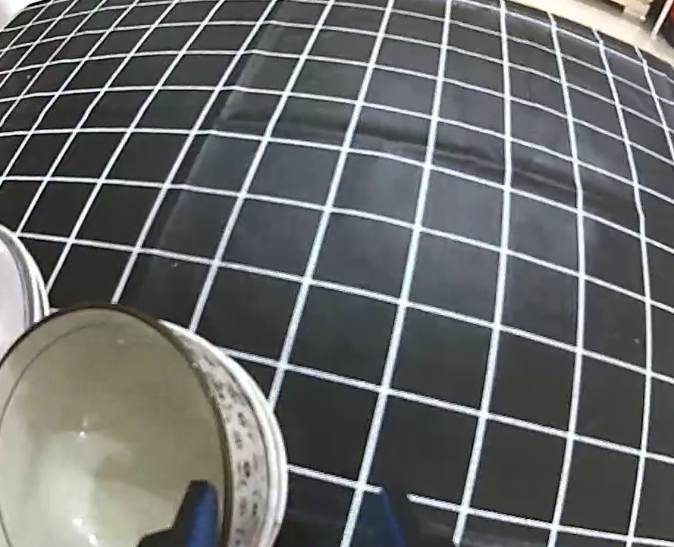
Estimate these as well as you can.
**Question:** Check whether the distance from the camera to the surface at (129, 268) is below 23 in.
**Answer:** yes

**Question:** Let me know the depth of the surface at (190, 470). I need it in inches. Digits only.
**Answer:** 5.5

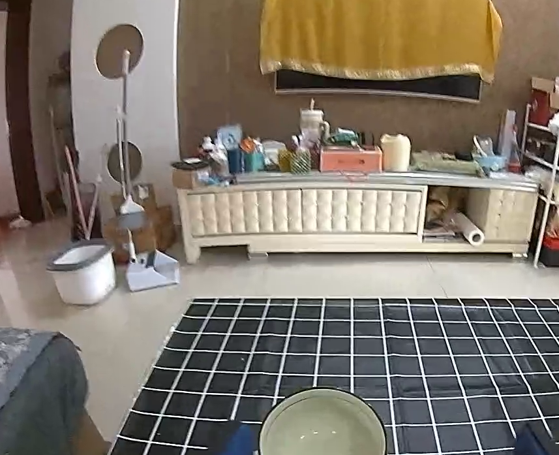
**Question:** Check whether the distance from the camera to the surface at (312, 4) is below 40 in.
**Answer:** no

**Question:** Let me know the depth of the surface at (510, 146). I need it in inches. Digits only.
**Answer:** 73.7

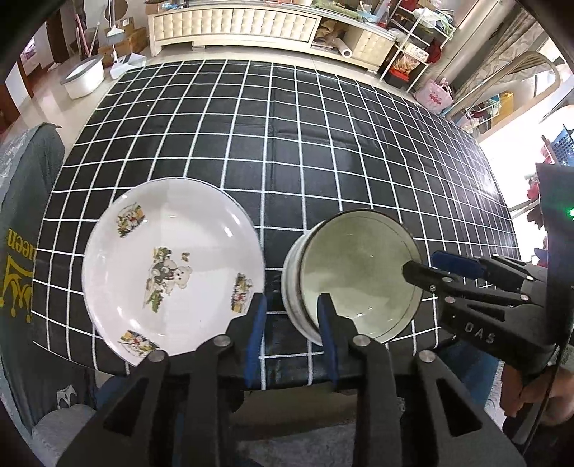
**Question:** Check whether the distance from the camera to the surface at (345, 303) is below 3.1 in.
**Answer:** no

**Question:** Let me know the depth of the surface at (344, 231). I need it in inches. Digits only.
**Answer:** 6.6

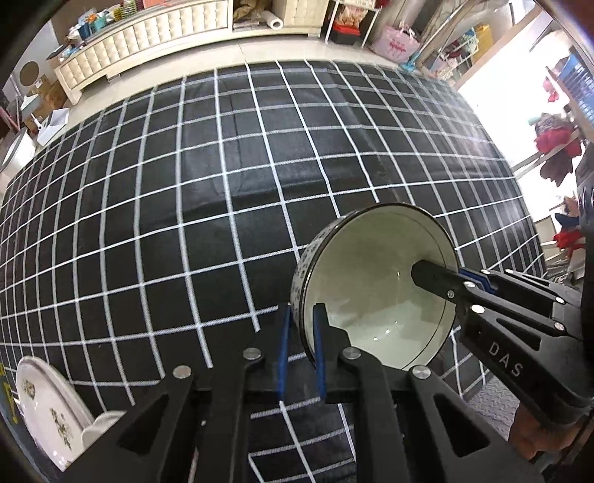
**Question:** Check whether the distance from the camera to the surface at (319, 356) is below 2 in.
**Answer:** no

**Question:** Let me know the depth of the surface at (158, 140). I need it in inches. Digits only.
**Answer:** 8.2

